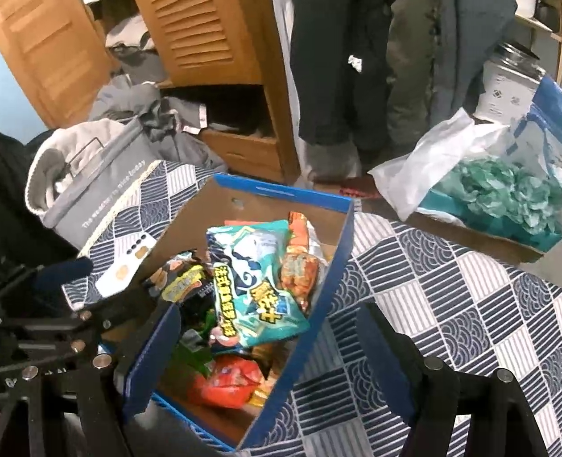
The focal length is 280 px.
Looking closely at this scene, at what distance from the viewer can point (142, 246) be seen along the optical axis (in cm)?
50.3

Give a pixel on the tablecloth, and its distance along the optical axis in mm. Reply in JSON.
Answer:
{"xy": [480, 304], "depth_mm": 315}

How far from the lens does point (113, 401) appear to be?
0.06 m

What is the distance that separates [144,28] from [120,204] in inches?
28.11

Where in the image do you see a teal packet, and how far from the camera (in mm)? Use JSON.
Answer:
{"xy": [253, 286], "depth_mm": 275}

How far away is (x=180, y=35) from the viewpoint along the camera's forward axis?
637 mm

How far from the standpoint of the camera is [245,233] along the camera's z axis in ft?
1.04

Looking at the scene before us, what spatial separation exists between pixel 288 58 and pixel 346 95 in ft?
0.59

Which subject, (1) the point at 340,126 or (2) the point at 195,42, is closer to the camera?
(1) the point at 340,126

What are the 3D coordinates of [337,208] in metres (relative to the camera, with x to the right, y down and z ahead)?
(0.073, -0.025, 0.347)

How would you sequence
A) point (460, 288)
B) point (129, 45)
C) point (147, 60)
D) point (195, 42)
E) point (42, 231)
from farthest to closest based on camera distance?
point (147, 60) > point (129, 45) > point (195, 42) > point (42, 231) > point (460, 288)

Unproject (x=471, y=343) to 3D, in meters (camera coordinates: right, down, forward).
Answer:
(0.268, 0.157, 0.292)

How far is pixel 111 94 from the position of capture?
725mm

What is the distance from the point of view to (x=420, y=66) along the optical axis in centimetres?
36.3

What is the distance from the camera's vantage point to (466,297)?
32.5 centimetres

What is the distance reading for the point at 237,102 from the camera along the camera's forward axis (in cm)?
105.0

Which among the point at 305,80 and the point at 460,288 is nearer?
the point at 460,288

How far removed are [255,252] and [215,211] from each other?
178 millimetres

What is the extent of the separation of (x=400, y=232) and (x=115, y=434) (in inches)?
16.34

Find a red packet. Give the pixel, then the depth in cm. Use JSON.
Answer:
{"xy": [230, 384], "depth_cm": 28.1}
